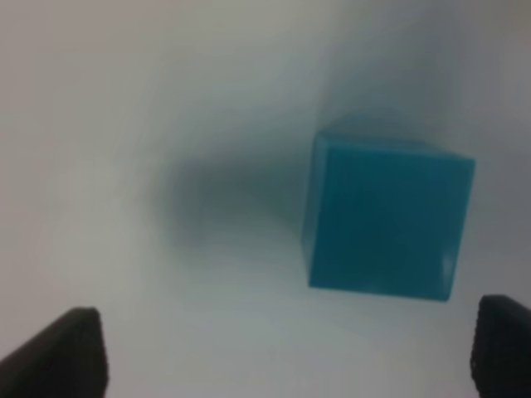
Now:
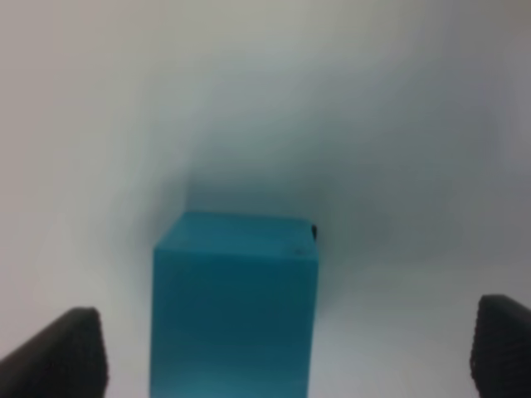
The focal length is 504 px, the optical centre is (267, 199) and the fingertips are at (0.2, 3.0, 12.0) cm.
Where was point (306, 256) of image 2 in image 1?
[461, 158]
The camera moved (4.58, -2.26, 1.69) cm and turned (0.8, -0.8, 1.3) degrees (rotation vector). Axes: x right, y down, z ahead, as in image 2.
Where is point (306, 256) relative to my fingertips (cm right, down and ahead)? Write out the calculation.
Same point in image 1: (461, 158)
Lens distortion: small
Without the rotation = (461, 158) rotated by (-0.8, 0.8, -1.3) degrees = (468, 160)
Parallax in x = 468 - 306 = 162 px
Pixels from centre = 468 - 267 = 201 px
Depth = (focal length × move right - pixels from centre × move ahead) / parallax = (504 × 4.58 - 201 × 1.69) / 162 = (2308.32 - 339.69) / 162 = 1968.63 / 162 = 12.2 cm
Right of the camera = (x - centre x) × depth / focal length = (306 - 267) × 12.2 / 504 = 0.9 cm
Down from the camera = (y - centre y) × depth / focal length = (256 - 199) × 12.2 / 504 = 1.4 cm
From the fingertips = (right, down, depth) - fingertips = (0.9, 1.4, 12.2) - (0.2, 3.0, 12.0) = (0.7, -1.6, 0.2) cm
Between the fingers? maybe
